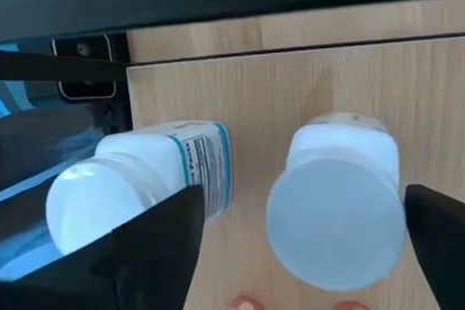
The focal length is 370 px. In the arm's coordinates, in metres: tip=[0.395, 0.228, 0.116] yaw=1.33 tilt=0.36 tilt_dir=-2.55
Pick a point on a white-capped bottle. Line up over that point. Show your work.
White-capped bottle: at (337, 217)
Spot straight below the gripper: (307, 198)
Error right in the picture ≈ 0.010 m
Error up in the picture ≈ -0.002 m
Picture right, in the arm's axes = (cos(yaw), sin(yaw)) = (cos(1.33), sin(1.33)) = (0.238, 0.971)
Picture up, in the arm's axes = (-sin(yaw), cos(yaw)) = (-0.971, 0.238)
Move = error right · picture right + error up · picture up = 0.010 · (0.238, 0.971) + (-0.002) · (-0.971, 0.238) = (0.004, 0.009) m
Target = tip + move = (0.395, 0.228) + (0.004, 0.009) = (0.399, 0.237) m
Distance to move = √(0.004² + 0.009²) = 0.010 m
Lined up to begin with (within 0.02 m)? 0.010 < 0.02, so yes
